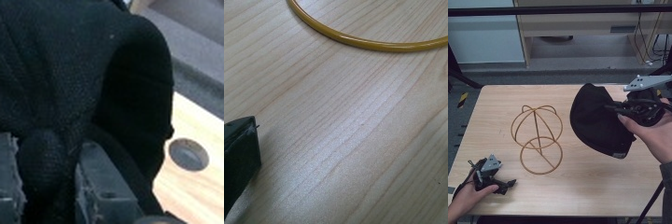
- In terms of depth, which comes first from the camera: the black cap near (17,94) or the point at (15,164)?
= point at (15,164)
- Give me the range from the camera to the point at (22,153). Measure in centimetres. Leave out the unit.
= 9.4
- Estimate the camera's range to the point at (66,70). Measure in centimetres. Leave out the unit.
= 10.9
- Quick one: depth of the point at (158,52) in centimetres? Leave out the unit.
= 16.3
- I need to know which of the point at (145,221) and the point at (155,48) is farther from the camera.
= point at (155,48)
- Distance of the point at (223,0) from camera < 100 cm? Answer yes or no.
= No
